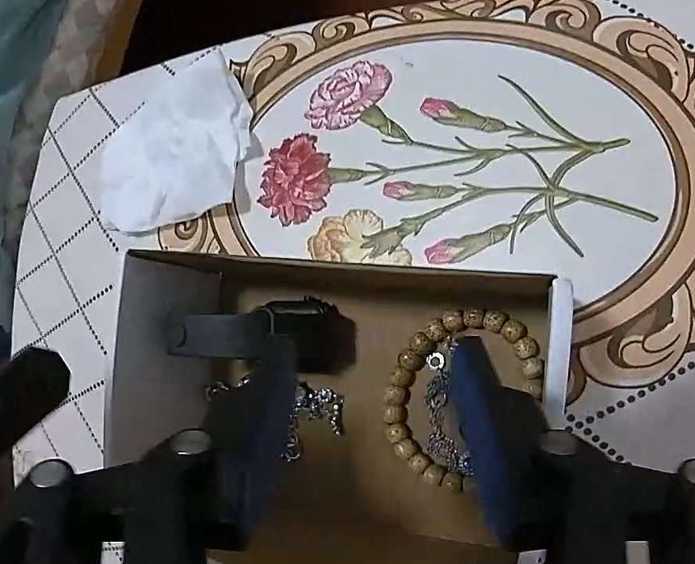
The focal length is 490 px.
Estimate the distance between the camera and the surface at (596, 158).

~7.4 inches

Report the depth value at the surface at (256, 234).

~10.1 inches

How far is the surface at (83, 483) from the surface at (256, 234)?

~7.5 inches

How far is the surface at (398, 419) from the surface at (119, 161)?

~9.9 inches

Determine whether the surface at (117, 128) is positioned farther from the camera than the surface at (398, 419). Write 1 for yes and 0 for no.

1

